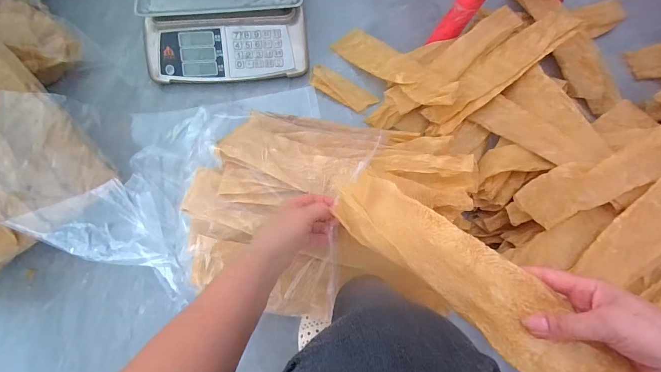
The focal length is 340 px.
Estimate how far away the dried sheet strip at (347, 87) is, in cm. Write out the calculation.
Endpoints: (312, 67), (375, 104)
True span ≈ 15.7 cm
Span in the image = √((375 - 312)² + (104 - 67)²) = 73 px
Depth = focal length × true span / span in the image = 340 × 15.7 / 73 = 73.1 cm
